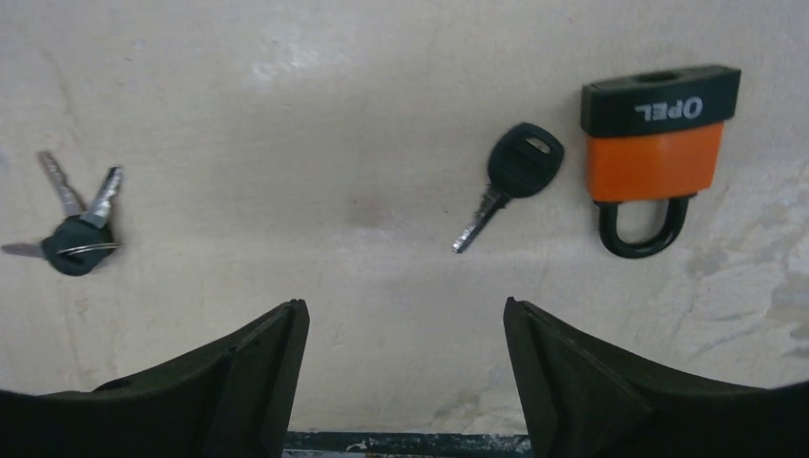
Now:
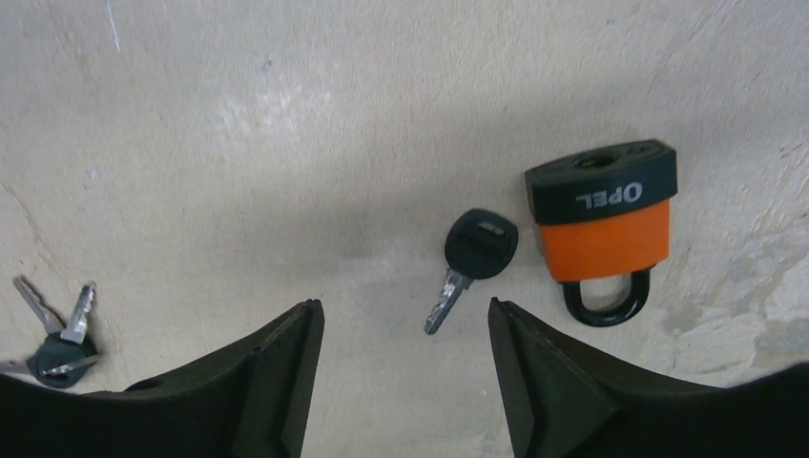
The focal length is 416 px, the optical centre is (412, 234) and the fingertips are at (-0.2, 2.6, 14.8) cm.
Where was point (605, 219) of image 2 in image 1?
[660, 135]
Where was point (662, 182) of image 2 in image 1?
[723, 101]
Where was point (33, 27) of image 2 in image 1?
out of view
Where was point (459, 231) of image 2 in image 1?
[505, 145]
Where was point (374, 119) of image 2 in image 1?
[437, 16]
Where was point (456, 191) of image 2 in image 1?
[509, 102]
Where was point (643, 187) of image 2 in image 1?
[703, 104]
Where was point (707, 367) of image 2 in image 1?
[722, 315]
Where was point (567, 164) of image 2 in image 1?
[626, 80]
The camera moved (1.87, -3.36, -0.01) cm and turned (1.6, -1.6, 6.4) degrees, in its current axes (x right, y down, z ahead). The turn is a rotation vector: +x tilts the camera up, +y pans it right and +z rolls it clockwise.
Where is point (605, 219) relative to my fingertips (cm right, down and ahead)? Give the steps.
In image 1: (660, 135)
Lens distortion: small
Corrected for the turn = (660, 135) rotated by (-1.6, 1.6, -6.4) degrees = (662, 118)
Parallax in y = 118 - 219 = -101 px
Pixels from centre = 118 - 234 = -116 px
Depth = (focal length × move down - pixels from centre × move ahead) / parallax = (416 × (-3.36) - (-116) × (-0.01)) / (-101) = (-1397.76 - 1.16) / (-101) = -1398.92 / (-101) = 13.9 cm
Right of the camera = (x - centre x) × depth / focal length = (605 - 412) × 13.9 / 416 = 6.4 cm
Down from the camera = (y - centre y) × depth / focal length = (219 - 234) × 13.9 / 416 = -0.5 cm
From the fingertips = (right, down, depth) - fingertips = (6.4, -0.5, 13.9) - (-0.2, 2.6, 14.8) = (6.6, -3.1, -0.9) cm
Would the fingertips close on that exact spot? no
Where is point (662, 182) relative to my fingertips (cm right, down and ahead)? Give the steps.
In image 1: (723, 101)
Lens distortion: small
Corrected for the turn = (723, 101) rotated by (-1.6, 1.6, -6.4) degrees = (722, 76)
Parallax in y = 76 - 182 = -106 px
Pixels from centre = 76 - 234 = -158 px
Depth = (focal length × move down - pixels from centre × move ahead) / parallax = (416 × (-3.36) - (-158) × (-0.01)) / (-106) = (-1397.76 - 1.58) / (-106) = -1399.34 / (-106) = 13.2 cm
Right of the camera = (x - centre x) × depth / focal length = (662 - 412) × 13.2 / 416 = 7.9 cm
Down from the camera = (y - centre y) × depth / focal length = (182 - 234) × 13.2 / 416 = -1.6 cm
From the fingertips = (right, down, depth) - fingertips = (7.9, -1.6, 13.2) - (-0.2, 2.6, 14.8) = (8.1, -4.2, -1.6) cm
Would the fingertips close on that exact spot? no
